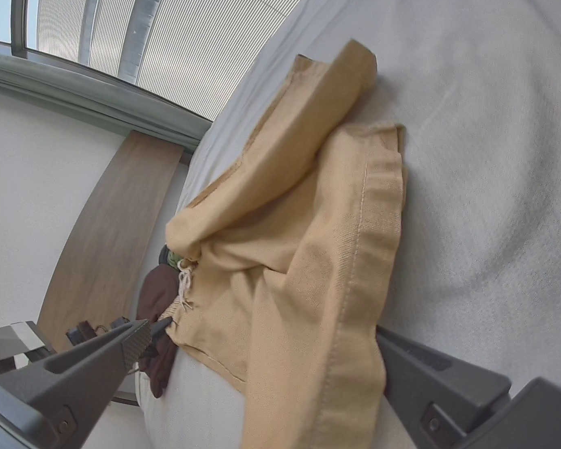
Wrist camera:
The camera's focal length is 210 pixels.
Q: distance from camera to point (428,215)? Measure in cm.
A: 10.1 centimeters
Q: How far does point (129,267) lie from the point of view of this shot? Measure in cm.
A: 82.0 centimeters
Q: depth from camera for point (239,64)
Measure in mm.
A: 958 millimeters
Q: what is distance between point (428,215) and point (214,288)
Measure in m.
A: 0.271 meters
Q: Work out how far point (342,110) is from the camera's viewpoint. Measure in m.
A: 0.147 meters
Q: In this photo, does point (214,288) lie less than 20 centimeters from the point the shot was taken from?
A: no
